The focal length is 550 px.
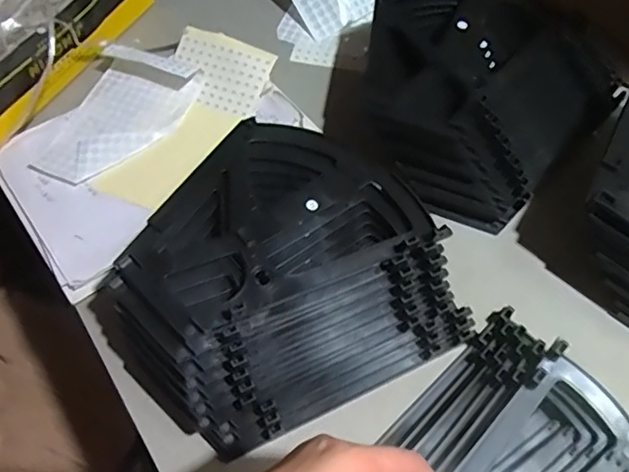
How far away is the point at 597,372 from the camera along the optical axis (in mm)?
511

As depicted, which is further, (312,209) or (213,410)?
(312,209)

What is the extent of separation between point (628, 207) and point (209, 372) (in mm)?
391

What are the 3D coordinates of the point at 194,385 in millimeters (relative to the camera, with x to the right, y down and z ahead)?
(-100, 124, 451)

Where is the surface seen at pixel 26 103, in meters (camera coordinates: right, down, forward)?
(-0.329, -0.152, 0.614)

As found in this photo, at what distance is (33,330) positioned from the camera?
3.276 feet

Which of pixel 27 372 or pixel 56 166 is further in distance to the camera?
pixel 27 372

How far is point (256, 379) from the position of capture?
18.31 inches

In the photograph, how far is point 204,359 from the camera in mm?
447

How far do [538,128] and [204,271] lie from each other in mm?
394

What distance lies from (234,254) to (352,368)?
14.9 cm

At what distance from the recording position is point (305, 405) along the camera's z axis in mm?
486

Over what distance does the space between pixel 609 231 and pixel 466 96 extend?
0.184 metres

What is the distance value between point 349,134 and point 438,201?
0.117 metres

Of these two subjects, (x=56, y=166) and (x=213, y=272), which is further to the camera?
(x=56, y=166)

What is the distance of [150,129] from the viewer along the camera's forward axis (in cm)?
62.2

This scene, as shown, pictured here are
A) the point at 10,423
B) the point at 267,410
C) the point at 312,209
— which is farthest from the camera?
the point at 10,423

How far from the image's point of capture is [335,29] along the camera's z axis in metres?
0.711

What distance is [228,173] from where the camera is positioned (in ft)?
1.690

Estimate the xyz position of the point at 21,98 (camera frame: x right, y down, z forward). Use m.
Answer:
(-0.330, -0.155, 0.604)

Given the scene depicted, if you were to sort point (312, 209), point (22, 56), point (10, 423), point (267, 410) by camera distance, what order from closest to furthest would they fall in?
point (267, 410)
point (312, 209)
point (22, 56)
point (10, 423)

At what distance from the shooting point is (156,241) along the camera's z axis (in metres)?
0.476

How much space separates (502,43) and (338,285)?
1.147 ft
